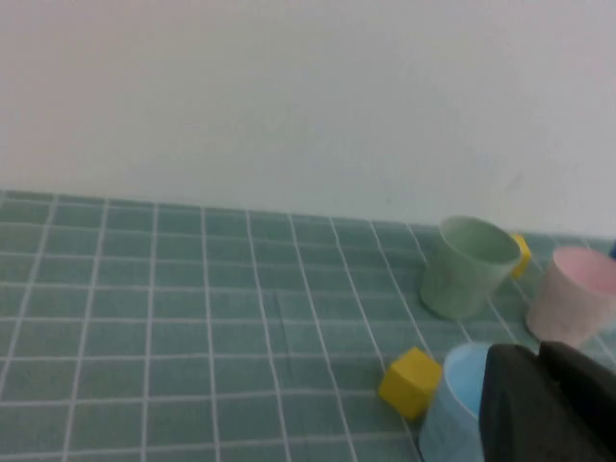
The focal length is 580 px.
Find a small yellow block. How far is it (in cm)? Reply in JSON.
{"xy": [410, 383], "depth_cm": 44.8}
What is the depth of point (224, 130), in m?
0.602
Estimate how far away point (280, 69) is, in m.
0.572
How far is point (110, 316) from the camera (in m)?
0.486
